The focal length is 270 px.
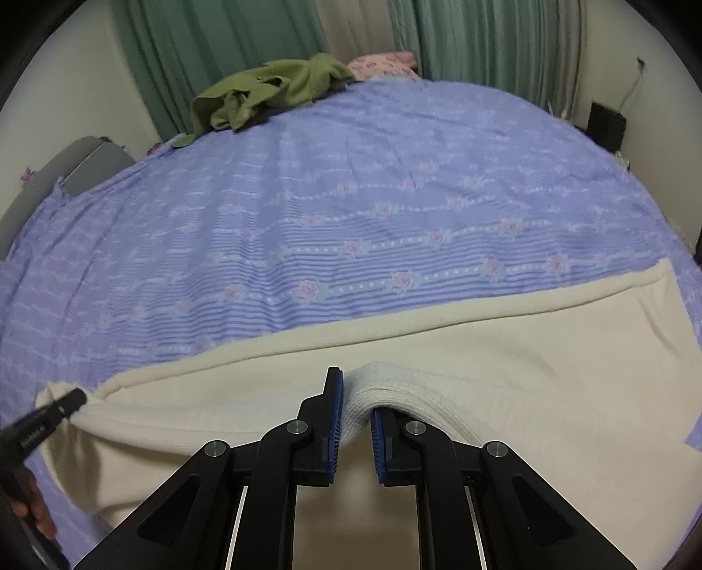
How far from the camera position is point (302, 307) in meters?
0.24

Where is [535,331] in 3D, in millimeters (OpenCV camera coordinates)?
(143, 24, 181)

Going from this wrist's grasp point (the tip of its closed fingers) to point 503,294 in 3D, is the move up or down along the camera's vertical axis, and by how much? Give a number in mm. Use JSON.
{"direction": "up", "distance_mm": 42}

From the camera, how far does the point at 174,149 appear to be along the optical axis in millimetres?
823

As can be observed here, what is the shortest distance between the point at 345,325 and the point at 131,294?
0.33 m

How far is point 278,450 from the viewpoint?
0.213ft

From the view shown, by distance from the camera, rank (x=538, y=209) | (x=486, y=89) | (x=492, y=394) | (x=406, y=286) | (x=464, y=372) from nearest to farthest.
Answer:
(x=492, y=394) → (x=464, y=372) → (x=406, y=286) → (x=538, y=209) → (x=486, y=89)

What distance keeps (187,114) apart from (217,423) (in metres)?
2.06

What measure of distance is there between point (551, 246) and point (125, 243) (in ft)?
2.31

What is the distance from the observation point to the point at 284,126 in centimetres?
52.7

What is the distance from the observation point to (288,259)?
0.27 meters

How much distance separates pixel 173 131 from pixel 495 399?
2.28 m

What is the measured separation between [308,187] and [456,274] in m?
0.23

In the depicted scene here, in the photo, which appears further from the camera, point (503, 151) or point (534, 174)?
point (503, 151)

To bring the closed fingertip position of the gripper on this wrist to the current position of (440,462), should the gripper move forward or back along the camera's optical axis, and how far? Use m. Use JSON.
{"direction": "back", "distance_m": 0.068}

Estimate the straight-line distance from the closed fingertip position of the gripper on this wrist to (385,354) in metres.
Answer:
0.06

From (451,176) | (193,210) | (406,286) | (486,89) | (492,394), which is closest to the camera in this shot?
(492,394)

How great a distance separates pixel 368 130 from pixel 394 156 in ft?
0.47

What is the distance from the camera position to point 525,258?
0.23 m

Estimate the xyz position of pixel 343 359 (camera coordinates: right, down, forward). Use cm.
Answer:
(-0.8, 4.2, 19.0)

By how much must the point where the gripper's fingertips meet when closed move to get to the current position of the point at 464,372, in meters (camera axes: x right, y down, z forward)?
(0.075, 0.013, 0.044)

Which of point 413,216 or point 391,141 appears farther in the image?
point 391,141

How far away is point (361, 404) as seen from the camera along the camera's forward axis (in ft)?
0.31

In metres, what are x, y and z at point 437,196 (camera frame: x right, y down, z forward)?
(0.099, -0.126, 0.297)

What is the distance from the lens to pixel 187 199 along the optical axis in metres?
0.40

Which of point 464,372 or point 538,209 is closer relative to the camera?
point 464,372

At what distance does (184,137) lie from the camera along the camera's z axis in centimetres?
86.7
